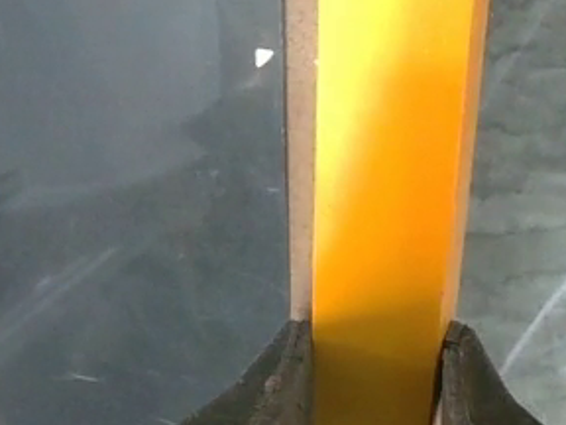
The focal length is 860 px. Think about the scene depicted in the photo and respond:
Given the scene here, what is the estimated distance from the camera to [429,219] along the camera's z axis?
0.402 ft

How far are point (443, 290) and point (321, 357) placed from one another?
23mm

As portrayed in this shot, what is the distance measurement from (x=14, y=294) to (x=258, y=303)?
68mm

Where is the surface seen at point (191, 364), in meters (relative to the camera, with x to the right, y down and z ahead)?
(-0.023, 0.041, 0.233)

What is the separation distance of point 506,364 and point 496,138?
6.0 cm

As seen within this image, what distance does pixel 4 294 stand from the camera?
0.791 ft

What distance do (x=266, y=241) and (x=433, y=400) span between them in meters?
0.087

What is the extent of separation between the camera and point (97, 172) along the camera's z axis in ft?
0.718

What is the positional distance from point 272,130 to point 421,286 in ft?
0.270

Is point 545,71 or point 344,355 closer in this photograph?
point 344,355

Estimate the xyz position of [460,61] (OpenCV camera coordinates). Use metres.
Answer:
(0.024, -0.020, 0.113)

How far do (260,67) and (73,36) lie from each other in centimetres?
4.4

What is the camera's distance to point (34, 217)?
229 millimetres

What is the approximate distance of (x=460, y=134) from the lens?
11.8cm

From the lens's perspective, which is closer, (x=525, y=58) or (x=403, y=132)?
(x=403, y=132)

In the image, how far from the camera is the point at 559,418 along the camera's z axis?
21.1 cm

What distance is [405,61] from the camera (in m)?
0.115

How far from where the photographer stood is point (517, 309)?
20.1 cm

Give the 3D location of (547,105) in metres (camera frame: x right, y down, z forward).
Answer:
(0.057, -0.023, 0.179)

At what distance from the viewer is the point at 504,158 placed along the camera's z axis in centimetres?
18.6
